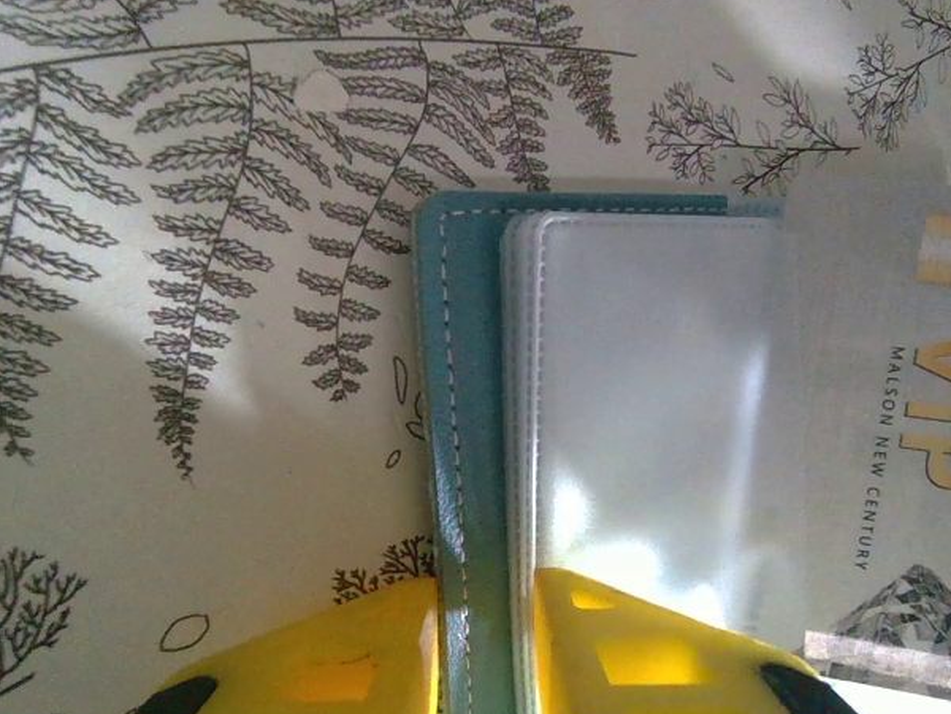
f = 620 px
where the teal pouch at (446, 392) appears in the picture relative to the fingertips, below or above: Above
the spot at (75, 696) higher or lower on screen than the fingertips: Lower
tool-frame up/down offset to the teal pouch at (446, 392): Up 3.1 centimeters
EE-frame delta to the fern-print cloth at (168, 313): Left 4.1 centimeters; up 4.5 centimeters; forward 0.5 centimeters
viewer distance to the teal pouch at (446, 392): 8.9 centimeters
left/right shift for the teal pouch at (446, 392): Left 0.6 centimeters
